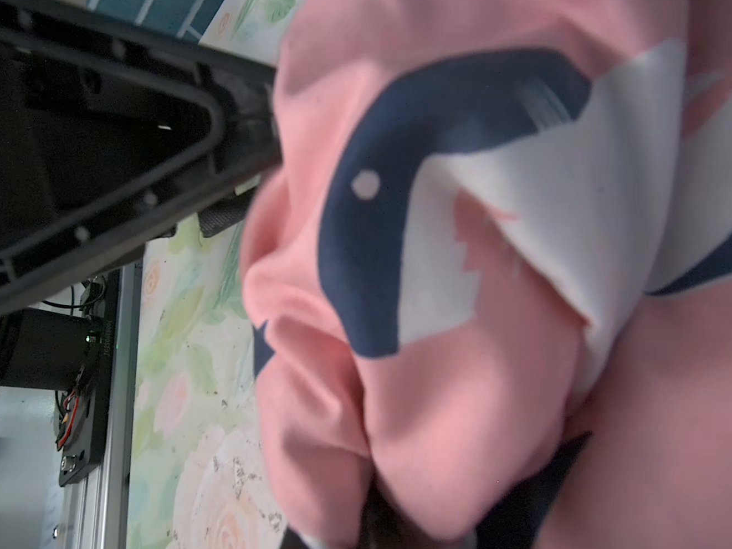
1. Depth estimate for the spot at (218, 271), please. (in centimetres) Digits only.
23.2
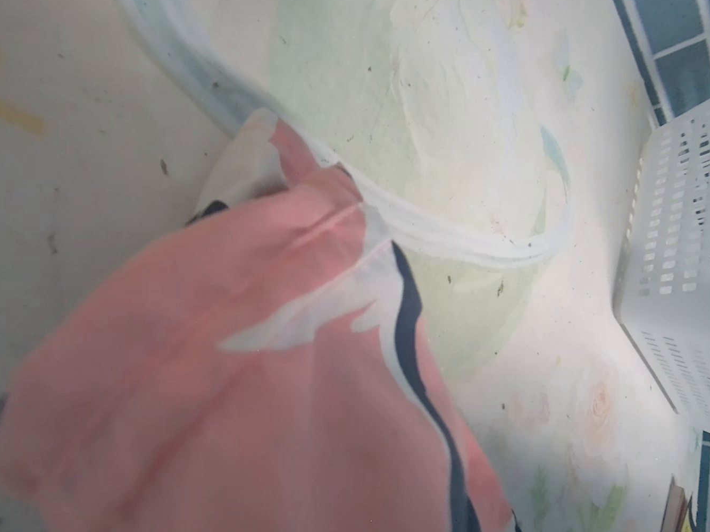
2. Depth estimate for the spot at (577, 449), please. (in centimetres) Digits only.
26.5
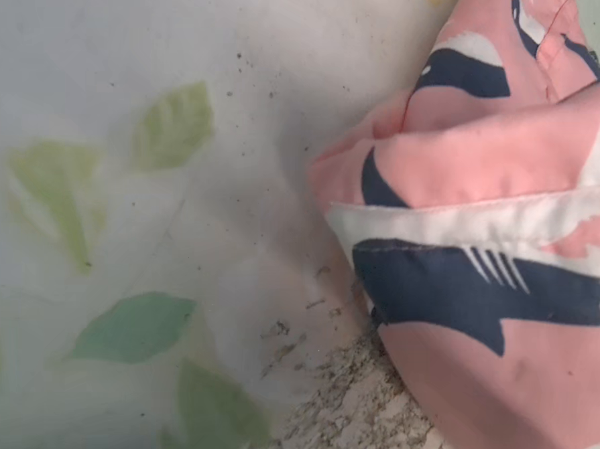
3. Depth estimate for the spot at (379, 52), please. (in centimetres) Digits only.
17.8
